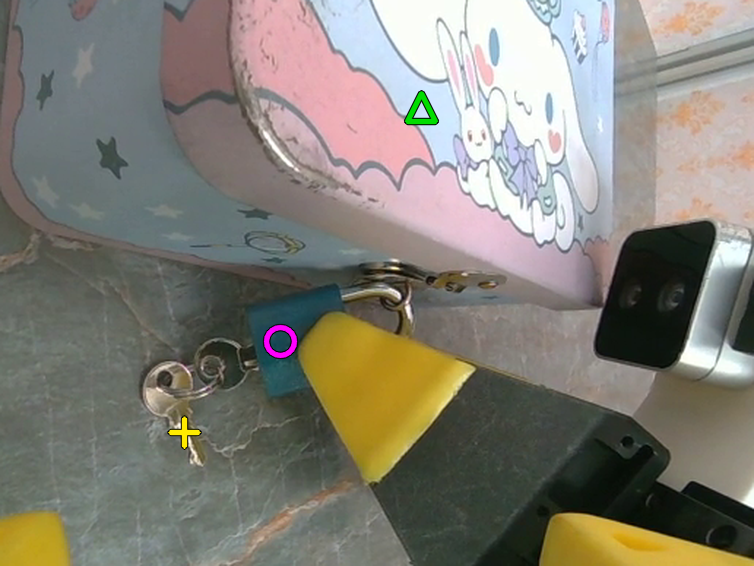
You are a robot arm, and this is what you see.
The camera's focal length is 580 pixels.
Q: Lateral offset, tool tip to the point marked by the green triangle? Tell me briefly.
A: Probably 1.9 centimetres right.
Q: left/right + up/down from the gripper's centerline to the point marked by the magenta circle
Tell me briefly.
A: Roughly 0.7 centimetres left and 0.3 centimetres up.
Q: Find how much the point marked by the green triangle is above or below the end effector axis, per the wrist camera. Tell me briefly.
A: Around 6.3 centimetres up, I think.
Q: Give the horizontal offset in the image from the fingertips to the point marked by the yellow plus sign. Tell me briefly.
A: Best guess: 3.1 centimetres left.
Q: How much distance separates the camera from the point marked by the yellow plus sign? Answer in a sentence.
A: The point marked by the yellow plus sign sits about 15.1 centimetres away.
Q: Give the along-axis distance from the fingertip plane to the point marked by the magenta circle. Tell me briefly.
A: Roughly 6.5 centimetres.
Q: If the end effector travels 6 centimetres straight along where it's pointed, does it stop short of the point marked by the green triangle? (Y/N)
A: N
